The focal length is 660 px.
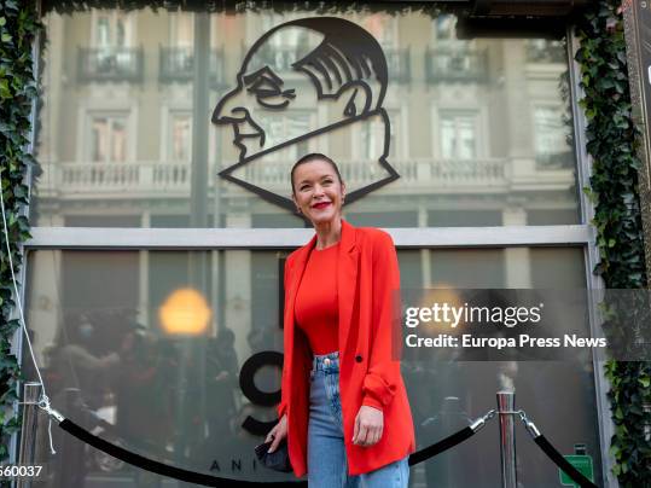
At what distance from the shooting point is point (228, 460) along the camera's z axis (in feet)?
14.6

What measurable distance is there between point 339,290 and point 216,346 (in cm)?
209

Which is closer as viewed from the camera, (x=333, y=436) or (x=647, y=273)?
(x=333, y=436)

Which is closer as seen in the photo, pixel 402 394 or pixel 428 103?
pixel 402 394

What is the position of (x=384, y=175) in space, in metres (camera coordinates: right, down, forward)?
(0.43, -0.50, 4.84)

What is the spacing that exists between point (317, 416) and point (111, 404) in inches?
89.3

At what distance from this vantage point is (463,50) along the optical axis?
198 inches

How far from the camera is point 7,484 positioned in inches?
168

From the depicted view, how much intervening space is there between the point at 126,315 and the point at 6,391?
879 mm

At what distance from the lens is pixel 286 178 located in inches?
190

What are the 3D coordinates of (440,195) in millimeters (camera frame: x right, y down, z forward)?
(834, -356, 4825)

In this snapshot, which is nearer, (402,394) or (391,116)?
(402,394)

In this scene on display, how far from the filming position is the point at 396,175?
4844mm

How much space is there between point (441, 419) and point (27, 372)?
112 inches

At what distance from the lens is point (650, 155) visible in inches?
180

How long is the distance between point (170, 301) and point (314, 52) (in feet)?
6.99

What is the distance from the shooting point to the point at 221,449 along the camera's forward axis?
14.7ft

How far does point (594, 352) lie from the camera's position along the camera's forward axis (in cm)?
459

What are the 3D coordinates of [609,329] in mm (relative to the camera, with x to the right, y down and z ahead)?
(1920, 576, 4490)

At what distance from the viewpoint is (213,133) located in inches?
192

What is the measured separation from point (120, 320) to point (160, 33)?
2173mm
